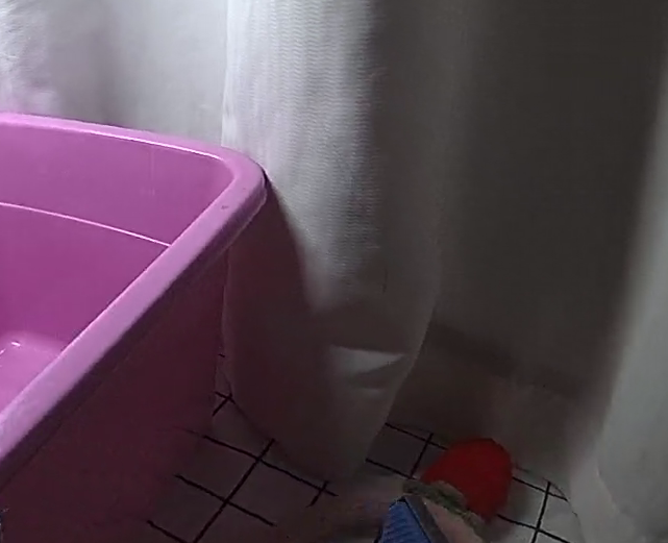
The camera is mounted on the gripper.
In terms of distance from the camera, by what margin does pixel (362, 524) exceed pixel (561, 36)? -> 0.086 m
In terms of distance from the camera, by what margin does pixel (327, 475) exceed pixel (368, 76)? -> 0.135 m
In terms of distance from the camera, by what margin does pixel (240, 174) exceed pixel (418, 15)? -> 0.073 m
Camera-to-pixel (167, 451) range? -> 0.352 m
Find the distance between pixel (167, 451) and pixel (240, 174). -> 0.164 m
Based on this photo, what's the distance between pixel (561, 36) and pixel (368, 76)? -> 0.106 m
